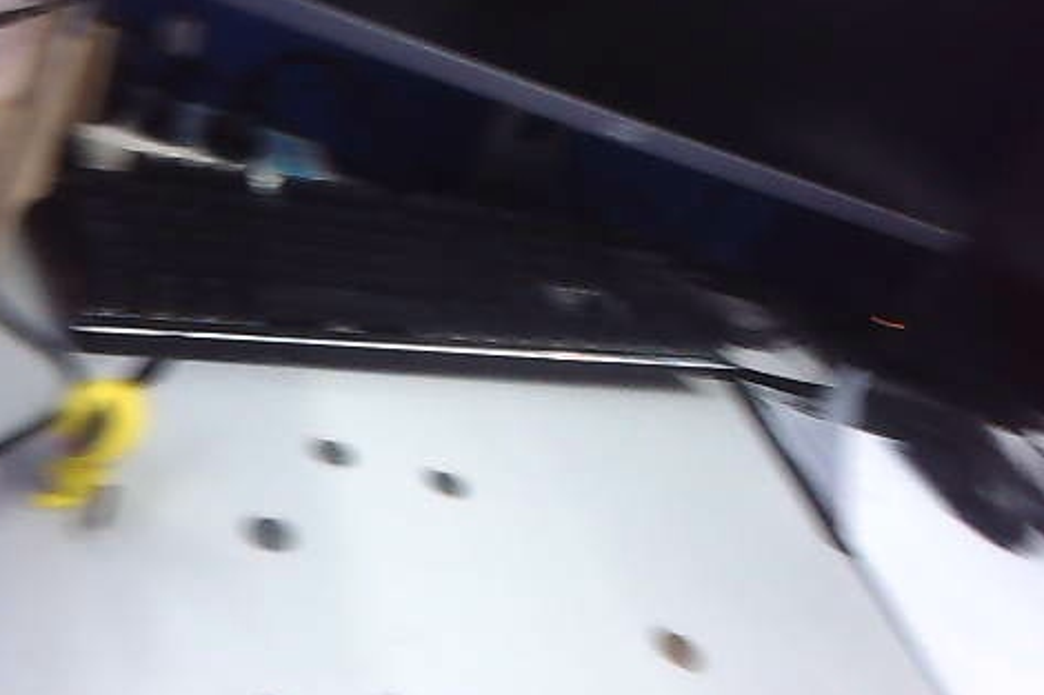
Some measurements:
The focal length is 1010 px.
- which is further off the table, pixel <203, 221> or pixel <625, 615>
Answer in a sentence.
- Pixel <203, 221> is higher.
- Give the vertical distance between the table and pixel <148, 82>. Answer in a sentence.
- Its height is 0.065 meters.
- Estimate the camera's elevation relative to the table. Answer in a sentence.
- The camera is at 0.263 meters.
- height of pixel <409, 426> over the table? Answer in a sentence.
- It's 0.000 meters up.
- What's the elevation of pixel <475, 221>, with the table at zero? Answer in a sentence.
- It's 0.048 meters up.
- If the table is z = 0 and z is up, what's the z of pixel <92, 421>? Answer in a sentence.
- Its height is 0.041 meters.
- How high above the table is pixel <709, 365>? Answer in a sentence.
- It's 0.028 meters up.
